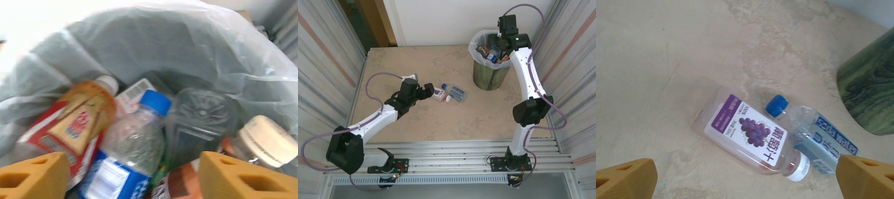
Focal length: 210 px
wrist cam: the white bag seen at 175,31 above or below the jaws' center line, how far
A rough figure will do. Up by 3 cm
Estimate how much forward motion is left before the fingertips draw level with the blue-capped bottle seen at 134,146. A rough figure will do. ~7 cm
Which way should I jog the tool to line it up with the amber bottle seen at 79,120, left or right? Left
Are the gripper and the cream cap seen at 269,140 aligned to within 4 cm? No
